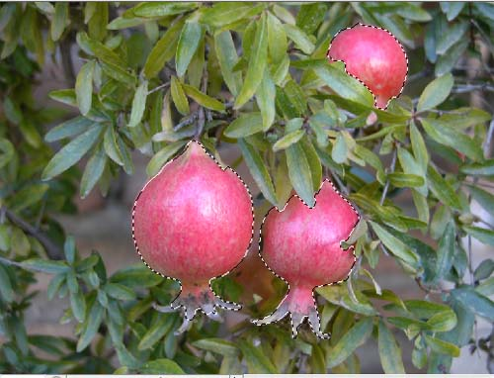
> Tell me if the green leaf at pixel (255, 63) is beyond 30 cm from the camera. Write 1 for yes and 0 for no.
1
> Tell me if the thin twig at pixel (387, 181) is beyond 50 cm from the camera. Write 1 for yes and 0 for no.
1
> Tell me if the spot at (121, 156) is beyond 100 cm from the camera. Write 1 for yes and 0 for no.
0
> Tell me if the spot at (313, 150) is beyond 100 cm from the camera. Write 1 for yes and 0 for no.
0
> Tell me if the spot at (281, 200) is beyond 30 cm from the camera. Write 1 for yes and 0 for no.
1
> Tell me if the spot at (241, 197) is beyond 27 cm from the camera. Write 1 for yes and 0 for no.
1
